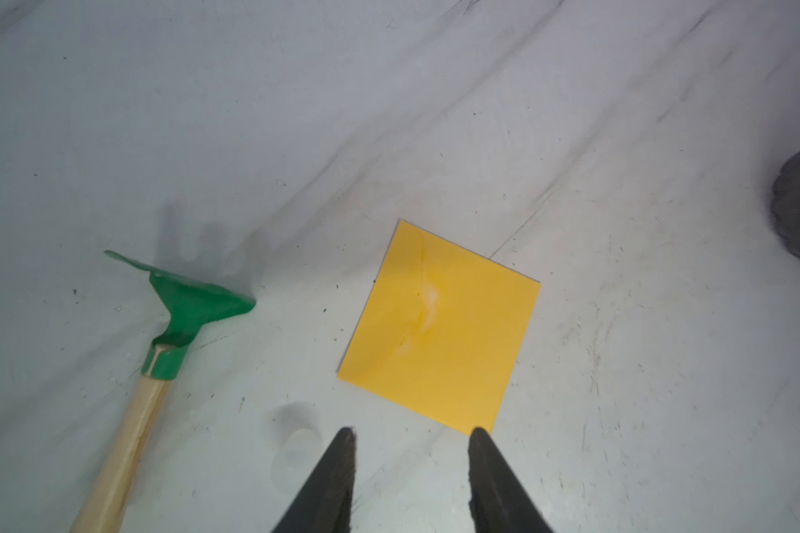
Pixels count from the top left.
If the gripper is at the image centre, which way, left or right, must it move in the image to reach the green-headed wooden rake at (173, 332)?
Left.
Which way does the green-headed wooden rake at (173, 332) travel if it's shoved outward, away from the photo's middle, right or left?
Left.
